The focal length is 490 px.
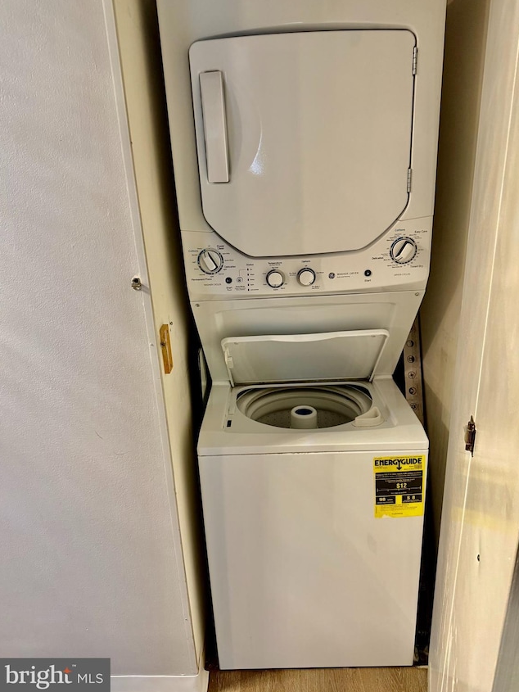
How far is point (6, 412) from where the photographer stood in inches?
44.1

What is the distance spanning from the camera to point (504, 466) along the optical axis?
67cm

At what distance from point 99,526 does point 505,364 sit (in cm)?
100

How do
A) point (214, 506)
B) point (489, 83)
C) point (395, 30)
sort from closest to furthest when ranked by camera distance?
point (489, 83), point (395, 30), point (214, 506)

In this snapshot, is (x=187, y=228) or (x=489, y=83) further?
(x=187, y=228)

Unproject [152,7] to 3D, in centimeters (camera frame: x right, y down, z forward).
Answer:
(-24, -77, 113)

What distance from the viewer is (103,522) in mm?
1212

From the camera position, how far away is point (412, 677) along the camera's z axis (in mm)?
1420

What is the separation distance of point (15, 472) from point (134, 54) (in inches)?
37.8

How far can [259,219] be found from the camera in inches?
46.5

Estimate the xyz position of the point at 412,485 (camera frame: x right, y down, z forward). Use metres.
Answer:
(0.38, 0.35, 1.23)

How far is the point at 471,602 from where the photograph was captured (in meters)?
0.85

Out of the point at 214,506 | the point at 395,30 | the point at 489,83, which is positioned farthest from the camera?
the point at 214,506

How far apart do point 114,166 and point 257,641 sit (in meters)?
1.31

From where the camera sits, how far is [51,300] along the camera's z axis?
3.38 ft

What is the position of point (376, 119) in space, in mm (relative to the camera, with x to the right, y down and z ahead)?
(263, -508, 1106)

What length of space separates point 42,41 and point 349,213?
2.32ft

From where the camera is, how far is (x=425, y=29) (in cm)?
106

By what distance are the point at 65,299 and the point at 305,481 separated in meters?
0.71

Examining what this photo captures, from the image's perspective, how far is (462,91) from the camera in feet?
3.96

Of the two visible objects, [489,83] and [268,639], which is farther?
[268,639]

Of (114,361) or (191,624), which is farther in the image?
(191,624)

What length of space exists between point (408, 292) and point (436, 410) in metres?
0.40
